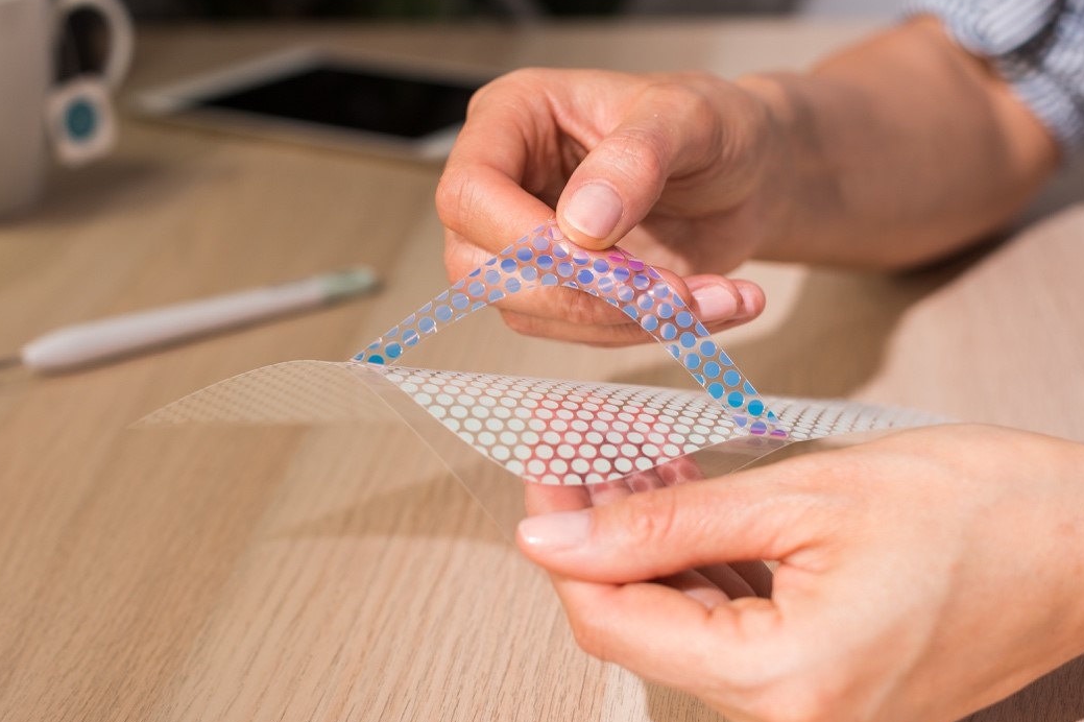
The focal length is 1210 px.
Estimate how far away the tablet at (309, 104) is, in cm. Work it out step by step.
Opposite edges: (137, 95), (453, 144)
Actual size ≈ 25.3 cm
Size in pixels = √((453 - 137)² + (144 - 95)²) = 320 px
Distance = focal length · actual size / size in pixels = 1210 · 25.3 / 320 = 95.7 cm
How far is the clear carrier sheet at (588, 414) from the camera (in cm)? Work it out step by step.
Opposite edges: (150, 419), (931, 419)
Actual size ≈ 27.2 cm
Size in pixels = 931 - 150 = 781 px
Distance = focal length · actual size / size in pixels = 1210 · 27.2 / 781 = 42.1 cm
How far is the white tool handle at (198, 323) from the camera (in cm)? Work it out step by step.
Opposite edges: (20, 358), (377, 279)
Actual size ≈ 18.5 cm
Size in pixels = √((377 - 20)² + (358 - 279)²) = 366 px
Distance = focal length · actual size / size in pixels = 1210 · 18.5 / 366 = 61.2 cm
